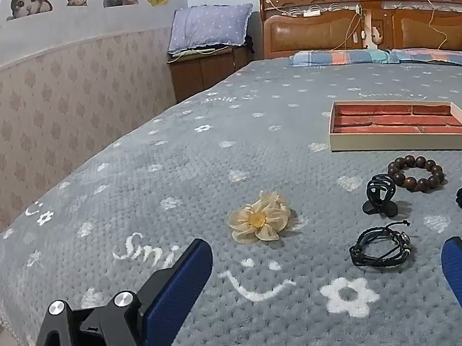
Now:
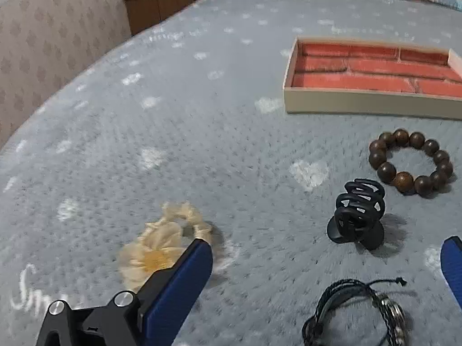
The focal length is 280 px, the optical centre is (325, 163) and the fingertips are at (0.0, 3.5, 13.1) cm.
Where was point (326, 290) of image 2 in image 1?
[362, 233]
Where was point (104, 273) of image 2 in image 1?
[211, 233]
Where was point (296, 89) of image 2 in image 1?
[337, 134]
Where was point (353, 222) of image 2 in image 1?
[377, 202]
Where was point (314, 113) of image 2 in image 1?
[351, 150]
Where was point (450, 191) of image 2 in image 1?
[442, 189]
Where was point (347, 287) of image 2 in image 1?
[375, 231]
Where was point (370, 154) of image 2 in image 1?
[388, 170]
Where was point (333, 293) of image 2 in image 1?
[367, 234]
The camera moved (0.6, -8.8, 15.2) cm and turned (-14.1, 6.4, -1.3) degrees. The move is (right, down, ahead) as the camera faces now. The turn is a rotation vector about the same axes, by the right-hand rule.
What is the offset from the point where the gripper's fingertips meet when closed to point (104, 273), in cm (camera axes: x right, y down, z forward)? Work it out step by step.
Same point in image 1: (211, 233)
Lens distortion: too large to triangulate
Depth by eye: about 16.7 cm
Right of the camera: about -18.8 cm
Down from the camera: about 9.3 cm
From the fingertips = (right, down, depth) - fingertips = (-18.8, 9.3, 16.7) - (0.0, 3.5, 13.1) = (-18.8, 5.8, 3.6) cm
If I closed now, would that point be between the fingertips? no
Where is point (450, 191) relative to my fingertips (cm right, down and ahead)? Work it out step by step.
Same point in image 1: (442, 189)
Lens distortion: large, but it has little effect on this depth
Without the rotation = (442, 189) rotated by (14.1, -6.4, 1.3) degrees = (407, 122)
Parallax in y = 122 - 191 = -69 px
Pixels from centre = 122 - 163 = -41 px
Depth = (focal length * move down - pixels from centre * move ahead) / parallax = (280 * (-8.8) - (-41) * 15.2) / (-69) = (-2464 - (-623.2)) / (-69) = -1840.8 / (-69) = 26.7 cm
Right of the camera: about 12.9 cm
Down from the camera: about 2.9 cm
From the fingertips = (right, down, depth) - fingertips = (12.9, 2.9, 26.7) - (0.0, 3.5, 13.1) = (12.9, -0.6, 13.6) cm
If I closed now, would that point be between the fingertips? no
